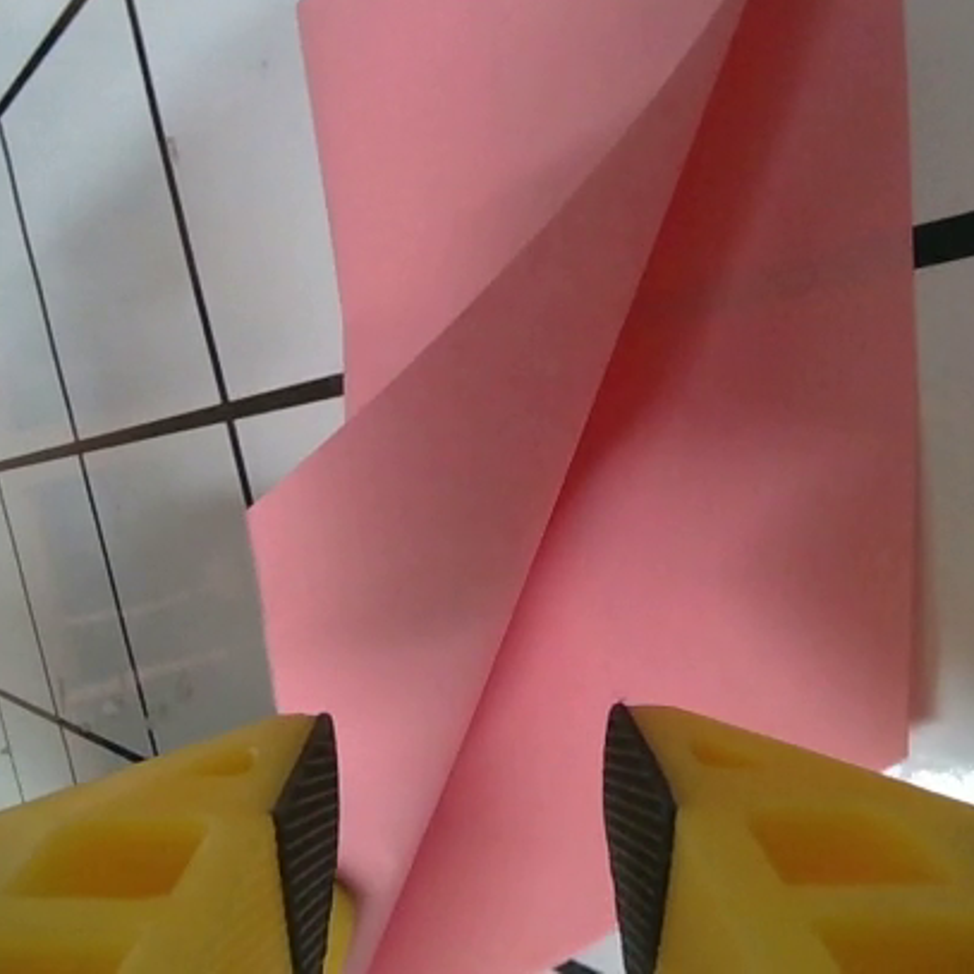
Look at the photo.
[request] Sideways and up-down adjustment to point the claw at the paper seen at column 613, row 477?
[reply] right: 1.9 cm, then up: 0.9 cm
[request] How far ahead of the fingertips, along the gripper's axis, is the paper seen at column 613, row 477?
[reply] 3.9 cm
